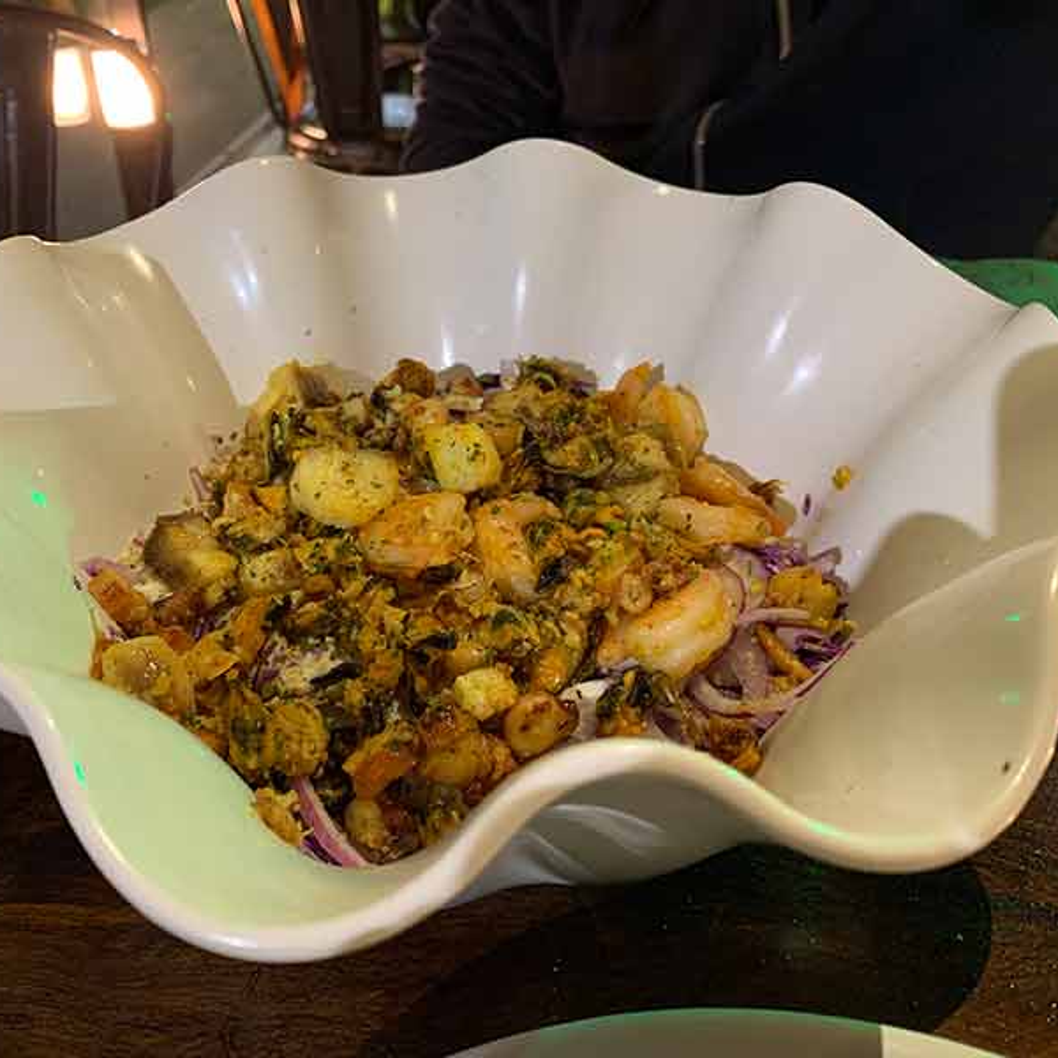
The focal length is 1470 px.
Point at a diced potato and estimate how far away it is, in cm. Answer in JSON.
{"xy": [344, 485], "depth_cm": 47.0}
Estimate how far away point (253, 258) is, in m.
0.570
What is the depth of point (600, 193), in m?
0.583
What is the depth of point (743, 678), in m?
0.452
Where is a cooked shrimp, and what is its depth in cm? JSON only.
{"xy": [676, 630], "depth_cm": 43.2}
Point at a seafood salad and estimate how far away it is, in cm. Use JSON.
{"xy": [464, 593], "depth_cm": 45.1}
